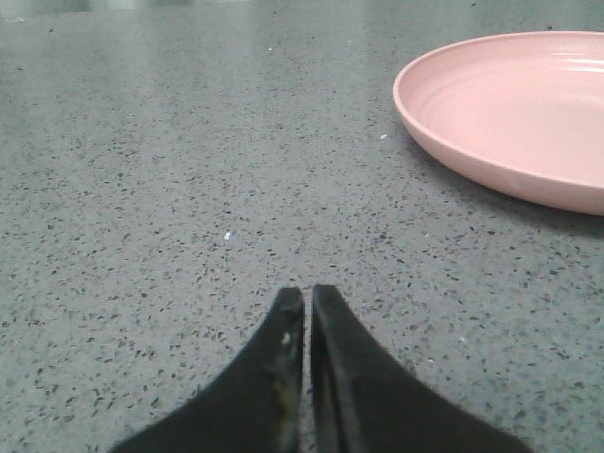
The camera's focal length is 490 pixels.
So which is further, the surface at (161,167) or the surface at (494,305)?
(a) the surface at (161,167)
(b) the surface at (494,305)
(a)
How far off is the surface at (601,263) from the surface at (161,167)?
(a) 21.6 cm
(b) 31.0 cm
(a)
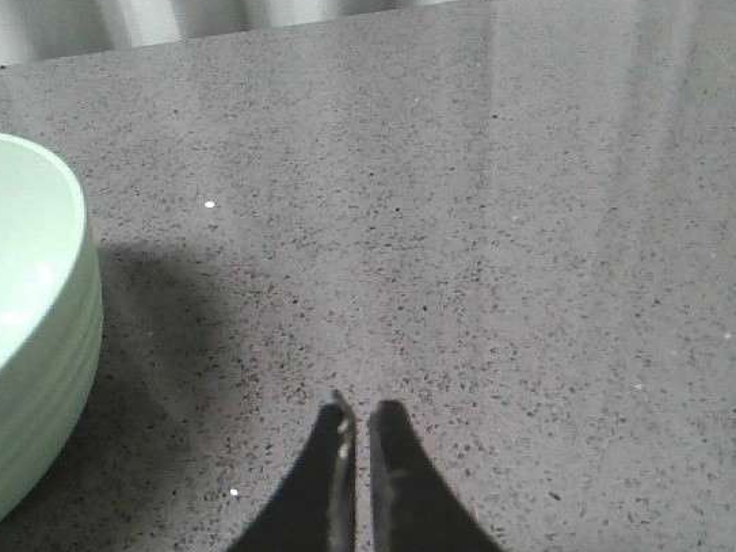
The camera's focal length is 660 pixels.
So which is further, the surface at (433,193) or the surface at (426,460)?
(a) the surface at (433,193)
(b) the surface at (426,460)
(a)
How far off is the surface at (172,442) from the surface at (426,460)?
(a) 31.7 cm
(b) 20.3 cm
(b)
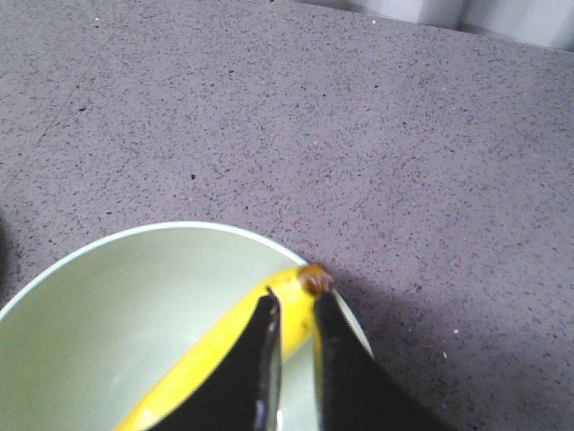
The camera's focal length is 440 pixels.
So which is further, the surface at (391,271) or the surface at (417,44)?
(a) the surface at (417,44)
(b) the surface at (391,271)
(a)
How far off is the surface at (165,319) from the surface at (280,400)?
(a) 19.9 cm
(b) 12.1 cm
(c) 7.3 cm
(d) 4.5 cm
(a)
